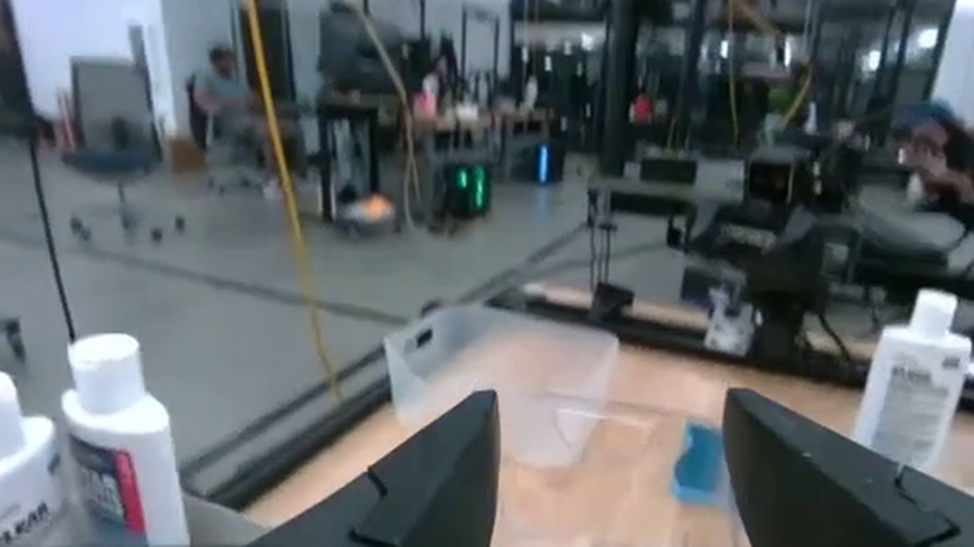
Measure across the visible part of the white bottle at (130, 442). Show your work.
True size ≈ 4.5 cm
Edge pixels: (71, 453), (170, 435)
Apparent size = √((170 − 71)² + (453 − 435)²) = 101 px
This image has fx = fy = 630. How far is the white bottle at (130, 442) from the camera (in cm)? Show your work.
Depth = focal length × true size / apparent size = 630 × 4.5 / 101 = 28.1 cm
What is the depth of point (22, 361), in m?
2.369
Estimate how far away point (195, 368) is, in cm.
242.8
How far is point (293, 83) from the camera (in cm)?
478.1
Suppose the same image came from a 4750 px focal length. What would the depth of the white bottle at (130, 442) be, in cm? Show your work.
Depth = focal length × true size / apparent size = 4750 × 4.5 / 101 = 211.6 cm
